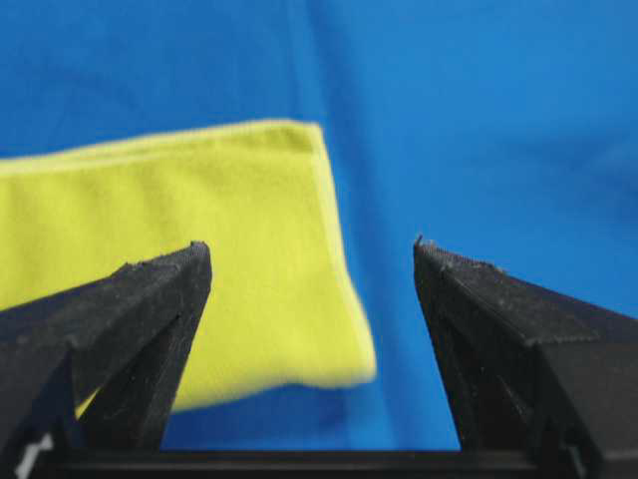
**I wonder if point (28, 17) is further away from the camera than point (626, 263). Return a boolean.**
true

**Distance, point (73, 258) to point (399, 124), in centimetres?**
18.0 cm

**Give me the depth of point (475, 191). Report lengths in centimetres.**
32.7 cm

**From where this photo was taken, how far away is point (399, 124), in centimetres?**
34.1 cm

**Report the point-to-point distance between point (606, 207) and point (475, 191). Report lengths in centimetres.**
6.7 cm

**How far does point (606, 207) lie from the point of view of this shot, in centimetres?**
32.3 cm

**Work out which of point (461, 83) and point (73, 258) is closer to the camera.**
point (73, 258)

